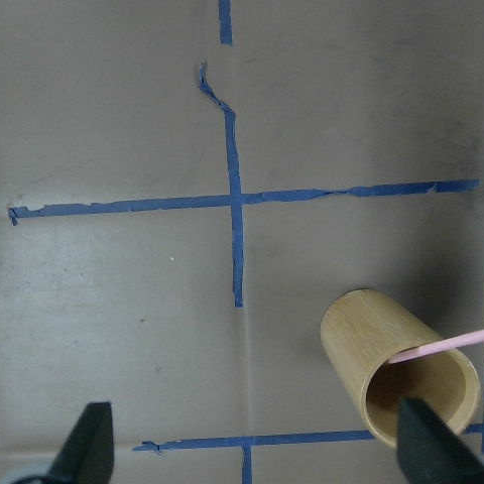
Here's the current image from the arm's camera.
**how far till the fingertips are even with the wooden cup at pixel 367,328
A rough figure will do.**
19 cm.

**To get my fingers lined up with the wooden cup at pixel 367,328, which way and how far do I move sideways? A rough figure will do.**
Right 10 cm.

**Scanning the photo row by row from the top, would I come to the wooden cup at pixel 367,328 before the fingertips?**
Yes.

